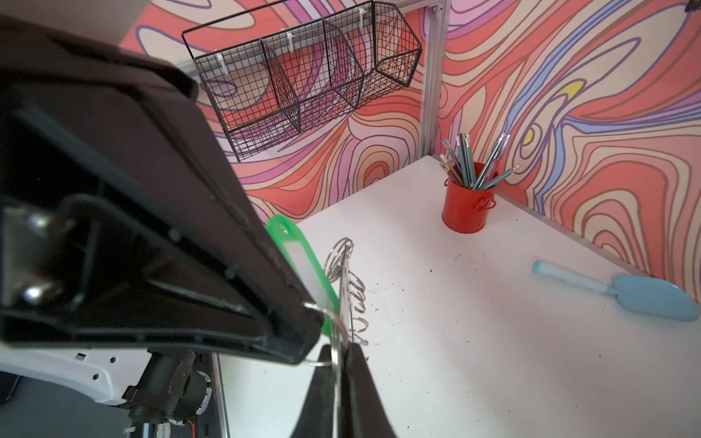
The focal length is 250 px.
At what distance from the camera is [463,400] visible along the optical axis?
0.35 meters

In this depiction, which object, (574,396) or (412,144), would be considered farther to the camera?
(412,144)

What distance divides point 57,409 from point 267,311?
0.67 meters

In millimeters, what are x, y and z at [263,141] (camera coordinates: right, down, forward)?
(-164, -162, 549)

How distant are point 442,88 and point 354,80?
0.41 m

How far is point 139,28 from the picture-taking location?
374mm

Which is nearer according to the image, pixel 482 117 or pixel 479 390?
pixel 479 390

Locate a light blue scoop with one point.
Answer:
[637, 290]

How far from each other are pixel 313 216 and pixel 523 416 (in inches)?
20.85

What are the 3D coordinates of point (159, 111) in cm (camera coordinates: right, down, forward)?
(-4.6, -2.6, 6.4)

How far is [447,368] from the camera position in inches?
15.05

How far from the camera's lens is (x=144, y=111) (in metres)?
0.06

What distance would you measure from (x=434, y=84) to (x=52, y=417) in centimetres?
104.9

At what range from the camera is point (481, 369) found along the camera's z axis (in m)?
0.37

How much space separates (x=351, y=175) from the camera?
2.395 ft

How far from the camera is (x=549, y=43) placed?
44.3 cm

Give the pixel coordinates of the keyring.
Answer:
(346, 288)

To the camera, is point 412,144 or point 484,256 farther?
point 412,144

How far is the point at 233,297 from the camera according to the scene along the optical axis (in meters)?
0.07
